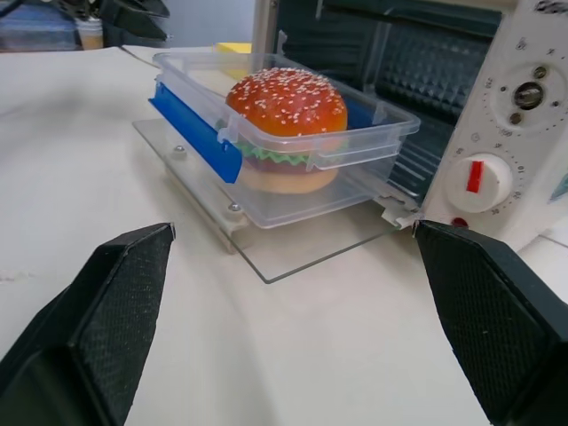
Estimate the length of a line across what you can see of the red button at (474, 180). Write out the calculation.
Actual size: about 2.1 cm
Opposite edges: (472, 192), (478, 161)
Apparent size = sqrt((478 - 472)^2 + (192 - 161)^2) = 32 px
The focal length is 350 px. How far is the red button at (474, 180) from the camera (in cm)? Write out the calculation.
Depth = focal length * actual size / apparent size = 350 * 2.1 / 32 = 23.0 cm
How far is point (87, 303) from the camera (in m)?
0.06
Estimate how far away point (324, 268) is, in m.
0.26
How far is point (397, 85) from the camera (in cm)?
47.8
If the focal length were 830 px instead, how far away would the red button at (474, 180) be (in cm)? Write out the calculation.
Depth = focal length * actual size / apparent size = 830 * 2.1 / 32 = 54.5 cm
